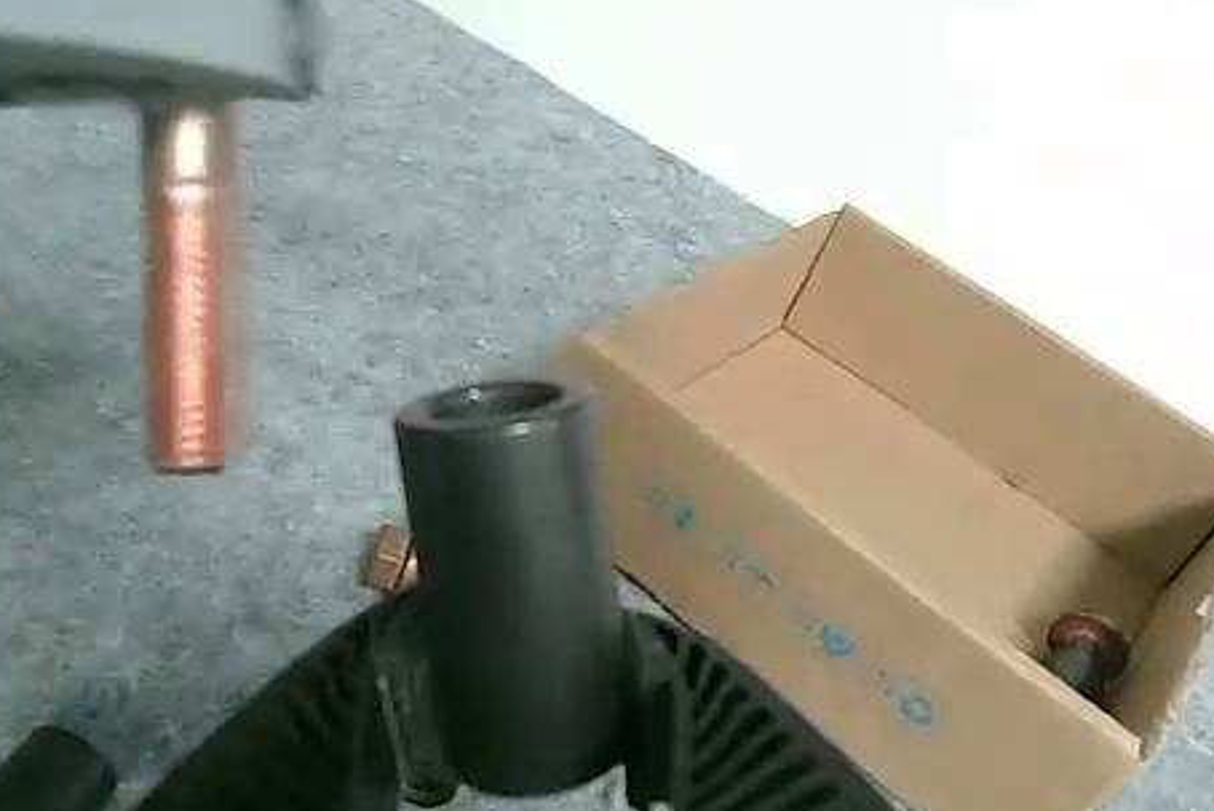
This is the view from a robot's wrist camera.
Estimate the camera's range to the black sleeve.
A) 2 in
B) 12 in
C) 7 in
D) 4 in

D

